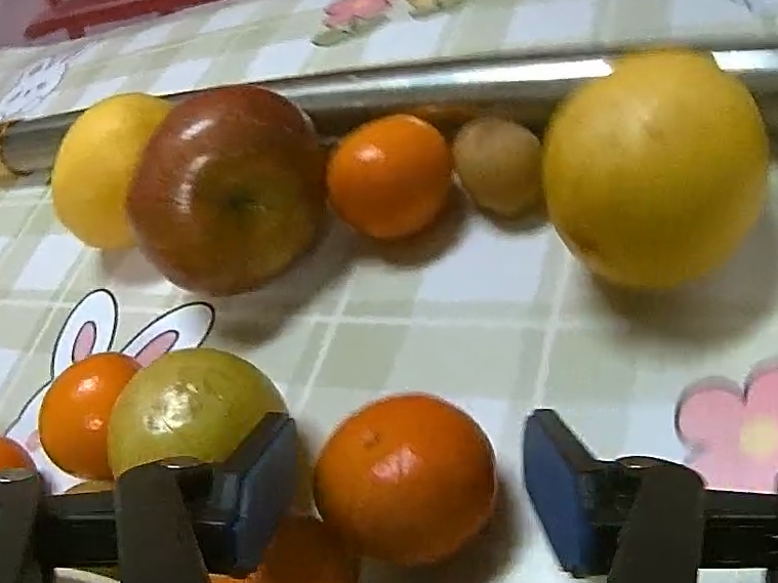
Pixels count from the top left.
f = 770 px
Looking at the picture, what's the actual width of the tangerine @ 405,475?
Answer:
Around 3.8 centimeters, I'd say.
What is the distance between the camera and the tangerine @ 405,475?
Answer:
14.9 centimeters.
